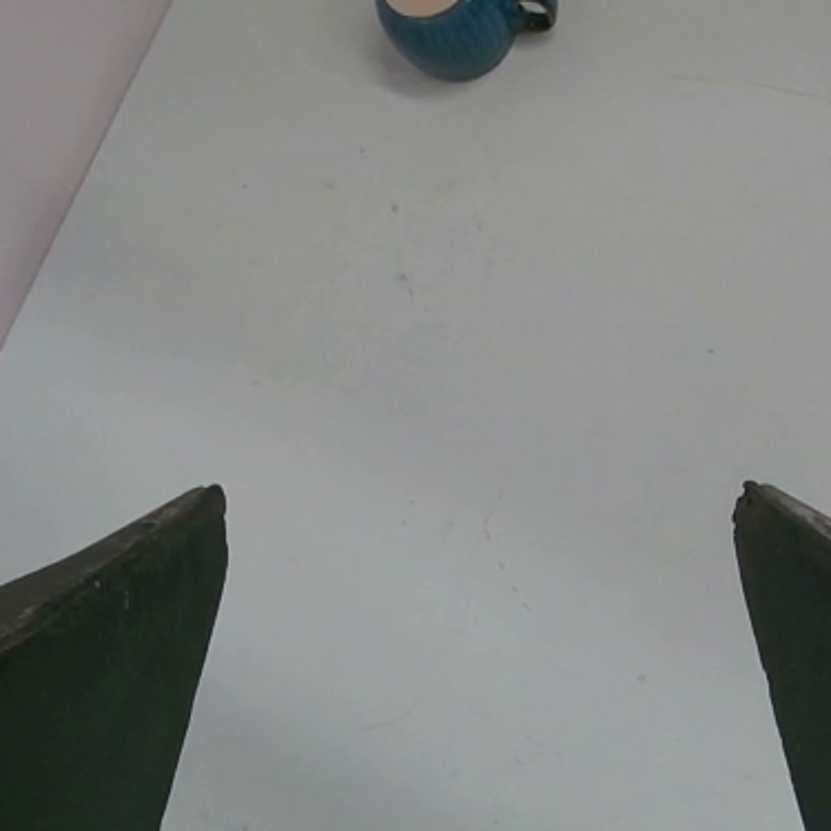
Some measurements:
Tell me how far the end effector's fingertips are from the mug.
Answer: 422 millimeters
